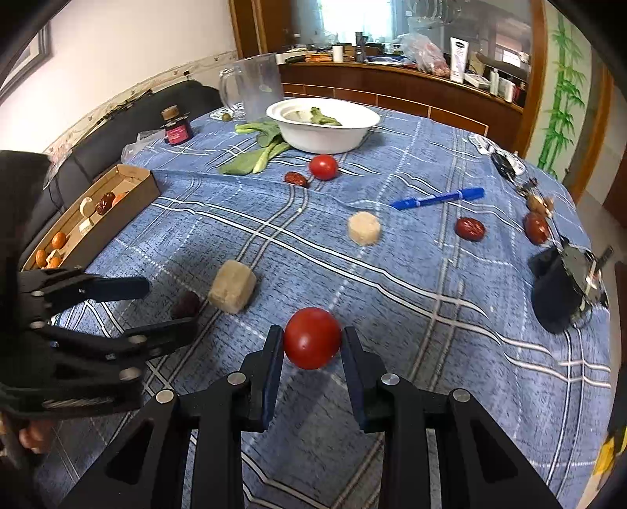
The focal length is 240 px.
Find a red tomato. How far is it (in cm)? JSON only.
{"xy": [312, 345], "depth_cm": 10.9}
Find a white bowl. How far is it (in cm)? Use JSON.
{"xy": [320, 141], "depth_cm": 26.1}
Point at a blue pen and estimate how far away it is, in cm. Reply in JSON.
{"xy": [439, 199], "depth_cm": 21.8}
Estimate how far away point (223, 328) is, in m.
0.16
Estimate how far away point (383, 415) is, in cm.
6.3
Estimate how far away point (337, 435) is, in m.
0.11
